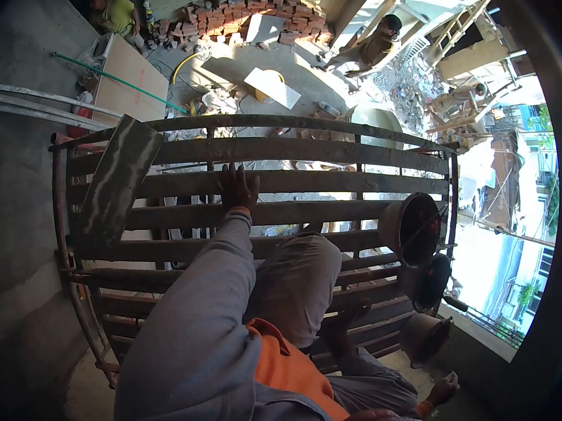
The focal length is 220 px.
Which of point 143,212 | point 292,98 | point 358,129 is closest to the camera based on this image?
point 143,212

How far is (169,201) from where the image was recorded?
178.0cm

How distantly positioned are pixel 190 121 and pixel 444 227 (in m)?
1.152

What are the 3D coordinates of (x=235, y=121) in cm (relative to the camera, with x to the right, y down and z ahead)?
(-13.0, -26.4, 58.9)

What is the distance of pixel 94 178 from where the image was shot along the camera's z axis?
0.416m

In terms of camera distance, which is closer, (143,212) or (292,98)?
(143,212)

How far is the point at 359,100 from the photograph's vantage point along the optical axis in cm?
255.3

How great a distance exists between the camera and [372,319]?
2.603ft

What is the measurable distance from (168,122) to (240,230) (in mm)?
412

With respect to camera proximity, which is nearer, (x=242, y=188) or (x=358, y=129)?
(x=242, y=188)

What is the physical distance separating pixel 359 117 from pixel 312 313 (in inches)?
83.80

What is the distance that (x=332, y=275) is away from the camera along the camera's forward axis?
0.448 m

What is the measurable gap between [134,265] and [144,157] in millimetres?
1635

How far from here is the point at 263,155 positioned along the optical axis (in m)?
0.610

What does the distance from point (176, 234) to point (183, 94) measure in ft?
5.320

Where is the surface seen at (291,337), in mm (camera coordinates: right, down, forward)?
(25, 262, 392)

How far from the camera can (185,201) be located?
1945mm

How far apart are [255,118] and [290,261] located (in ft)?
1.397

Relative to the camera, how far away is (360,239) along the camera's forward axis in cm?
73.8

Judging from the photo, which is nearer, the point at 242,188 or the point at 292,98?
the point at 242,188

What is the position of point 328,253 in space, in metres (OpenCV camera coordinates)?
(0.104, 0.092, 0.454)

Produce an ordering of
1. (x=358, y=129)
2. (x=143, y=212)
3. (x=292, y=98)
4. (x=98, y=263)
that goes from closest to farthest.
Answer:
(x=143, y=212)
(x=358, y=129)
(x=98, y=263)
(x=292, y=98)

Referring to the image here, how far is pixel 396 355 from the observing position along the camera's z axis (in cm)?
103.5
